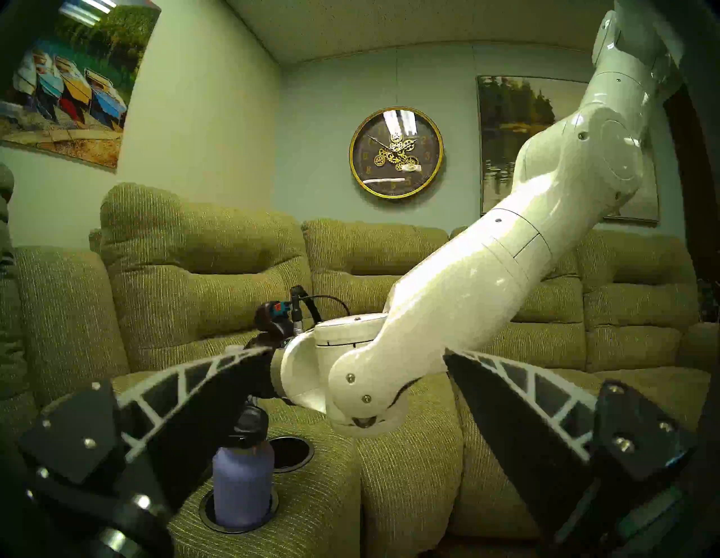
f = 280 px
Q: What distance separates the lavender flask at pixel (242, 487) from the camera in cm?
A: Estimated at 27.1 cm.
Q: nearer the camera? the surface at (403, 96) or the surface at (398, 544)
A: I'd say the surface at (398, 544).
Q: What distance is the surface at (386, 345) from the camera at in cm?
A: That's 20.4 cm.
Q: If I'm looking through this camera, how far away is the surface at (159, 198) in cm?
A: Estimated at 72.5 cm.
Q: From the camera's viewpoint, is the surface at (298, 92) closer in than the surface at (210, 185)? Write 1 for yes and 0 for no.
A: 0
